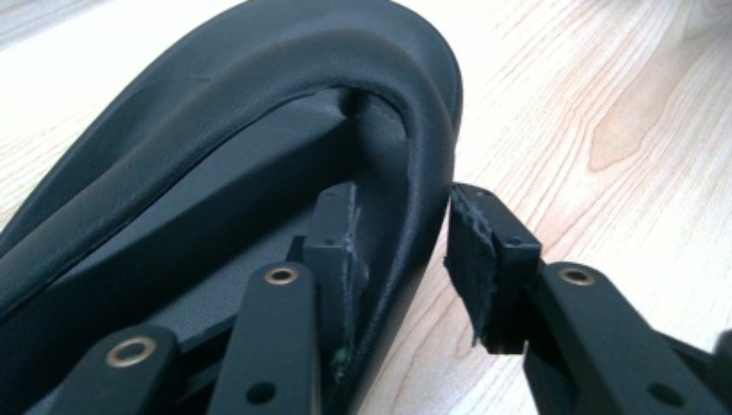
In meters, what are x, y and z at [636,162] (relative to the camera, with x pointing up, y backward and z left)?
(0.021, -0.184, -0.130)

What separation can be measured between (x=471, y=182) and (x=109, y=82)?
0.150 metres

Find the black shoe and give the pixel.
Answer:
[228, 166]

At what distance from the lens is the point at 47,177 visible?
128 millimetres

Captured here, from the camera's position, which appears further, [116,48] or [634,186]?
[634,186]

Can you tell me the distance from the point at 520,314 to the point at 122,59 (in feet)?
0.564

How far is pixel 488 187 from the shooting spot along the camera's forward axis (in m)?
0.164

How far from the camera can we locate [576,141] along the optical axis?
0.599 feet

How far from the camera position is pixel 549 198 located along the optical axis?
167 mm

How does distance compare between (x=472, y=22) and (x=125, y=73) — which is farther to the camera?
(x=472, y=22)

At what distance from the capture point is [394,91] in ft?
0.342

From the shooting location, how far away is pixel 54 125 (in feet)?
0.459

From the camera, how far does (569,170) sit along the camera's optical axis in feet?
0.575

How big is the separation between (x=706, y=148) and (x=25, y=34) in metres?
0.313

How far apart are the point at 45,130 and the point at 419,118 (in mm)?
135

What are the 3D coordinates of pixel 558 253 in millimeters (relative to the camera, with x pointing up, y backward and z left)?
(-19, -158, -79)

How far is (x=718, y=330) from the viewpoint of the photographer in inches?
6.23

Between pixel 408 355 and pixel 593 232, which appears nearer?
pixel 408 355
